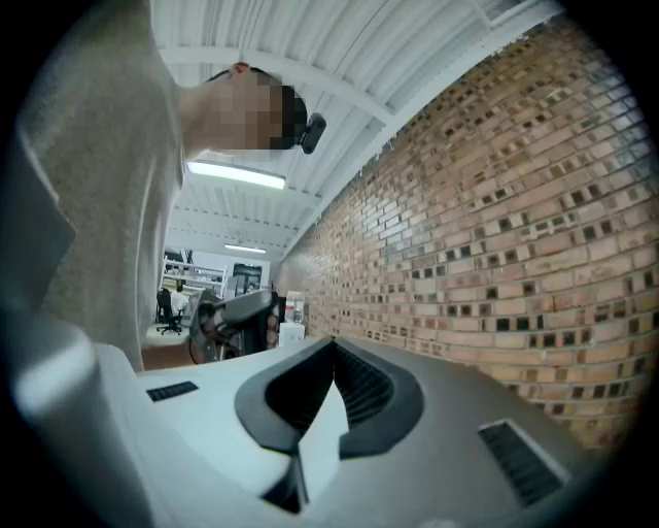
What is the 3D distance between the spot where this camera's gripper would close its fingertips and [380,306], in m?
0.927

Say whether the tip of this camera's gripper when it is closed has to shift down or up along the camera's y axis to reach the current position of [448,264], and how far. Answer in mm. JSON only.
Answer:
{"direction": "up", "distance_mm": 45}

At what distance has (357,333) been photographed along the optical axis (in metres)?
1.119

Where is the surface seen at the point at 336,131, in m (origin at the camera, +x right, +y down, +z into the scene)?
(0.061, -1.317, 1.290)

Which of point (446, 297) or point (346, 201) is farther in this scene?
point (346, 201)

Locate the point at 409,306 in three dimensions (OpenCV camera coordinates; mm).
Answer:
(412, 230, 743)

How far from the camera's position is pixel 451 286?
1.819 ft

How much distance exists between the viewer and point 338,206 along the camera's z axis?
167.9 centimetres

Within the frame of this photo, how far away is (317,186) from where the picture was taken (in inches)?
82.94

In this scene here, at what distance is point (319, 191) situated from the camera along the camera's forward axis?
7.286ft

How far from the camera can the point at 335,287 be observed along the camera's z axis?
1551 millimetres

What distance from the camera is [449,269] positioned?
57.0cm

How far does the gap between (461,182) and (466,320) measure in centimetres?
58.3

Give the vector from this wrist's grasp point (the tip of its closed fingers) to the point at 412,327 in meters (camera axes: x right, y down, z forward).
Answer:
(0.425, 0.276, 0.598)

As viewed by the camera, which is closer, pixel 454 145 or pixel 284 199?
pixel 454 145

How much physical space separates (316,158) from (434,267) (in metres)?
1.718

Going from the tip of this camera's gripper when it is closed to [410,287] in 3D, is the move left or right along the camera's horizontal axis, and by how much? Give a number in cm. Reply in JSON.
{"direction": "right", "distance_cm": 42.6}

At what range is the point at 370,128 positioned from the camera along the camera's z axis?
1216 millimetres

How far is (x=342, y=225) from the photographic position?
1548mm

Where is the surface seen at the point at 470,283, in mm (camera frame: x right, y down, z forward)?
(544, 79, 482)

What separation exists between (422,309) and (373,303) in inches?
14.88

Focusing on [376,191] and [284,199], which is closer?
[376,191]

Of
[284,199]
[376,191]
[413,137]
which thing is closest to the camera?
[413,137]

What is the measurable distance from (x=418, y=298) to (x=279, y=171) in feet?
6.784

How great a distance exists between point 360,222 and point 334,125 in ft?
3.348

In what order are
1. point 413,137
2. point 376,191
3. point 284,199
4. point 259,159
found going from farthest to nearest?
point 284,199 → point 259,159 → point 376,191 → point 413,137

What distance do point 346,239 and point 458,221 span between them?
0.990 m
